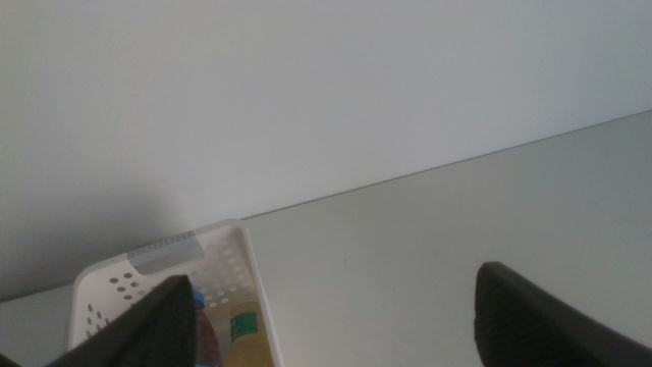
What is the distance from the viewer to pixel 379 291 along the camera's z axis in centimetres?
56.9

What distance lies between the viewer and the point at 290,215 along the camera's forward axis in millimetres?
681

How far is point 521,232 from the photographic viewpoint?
59.3 centimetres

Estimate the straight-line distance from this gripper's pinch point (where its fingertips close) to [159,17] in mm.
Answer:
424

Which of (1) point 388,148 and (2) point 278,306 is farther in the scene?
(1) point 388,148

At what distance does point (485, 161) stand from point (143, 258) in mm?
487

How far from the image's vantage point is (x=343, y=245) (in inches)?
24.65

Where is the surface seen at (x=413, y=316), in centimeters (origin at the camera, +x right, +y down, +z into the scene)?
(10.1, 15.5, 53.9)

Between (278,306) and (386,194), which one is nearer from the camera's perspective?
(278,306)

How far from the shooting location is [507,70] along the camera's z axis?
2.002ft

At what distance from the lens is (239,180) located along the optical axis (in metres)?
0.63

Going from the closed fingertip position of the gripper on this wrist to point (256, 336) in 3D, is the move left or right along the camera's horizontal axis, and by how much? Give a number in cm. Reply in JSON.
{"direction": "left", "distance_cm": 7.6}

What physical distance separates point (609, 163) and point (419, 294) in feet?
1.10

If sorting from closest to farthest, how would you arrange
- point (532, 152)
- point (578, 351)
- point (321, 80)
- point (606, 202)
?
point (578, 351)
point (321, 80)
point (606, 202)
point (532, 152)

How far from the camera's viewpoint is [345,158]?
0.65 metres

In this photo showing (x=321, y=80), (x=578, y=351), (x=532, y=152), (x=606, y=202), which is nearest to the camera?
(x=578, y=351)

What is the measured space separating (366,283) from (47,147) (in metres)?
0.41

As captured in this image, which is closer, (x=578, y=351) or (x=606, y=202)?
(x=578, y=351)

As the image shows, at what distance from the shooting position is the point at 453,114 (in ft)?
2.10

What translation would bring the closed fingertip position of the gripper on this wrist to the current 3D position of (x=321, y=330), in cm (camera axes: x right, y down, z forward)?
(-1.0, 14.3, 42.6)

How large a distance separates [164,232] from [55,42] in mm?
309

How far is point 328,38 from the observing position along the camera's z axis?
1.675 feet

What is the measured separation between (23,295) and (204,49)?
1.591 feet

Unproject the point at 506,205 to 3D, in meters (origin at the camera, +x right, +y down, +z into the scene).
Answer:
(0.244, 0.030, 0.627)

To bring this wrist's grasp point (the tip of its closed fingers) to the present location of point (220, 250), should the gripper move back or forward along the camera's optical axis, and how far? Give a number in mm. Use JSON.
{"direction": "forward", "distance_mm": 386}

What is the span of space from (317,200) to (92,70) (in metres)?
0.34

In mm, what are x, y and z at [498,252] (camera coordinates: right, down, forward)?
(215, 86, 579)
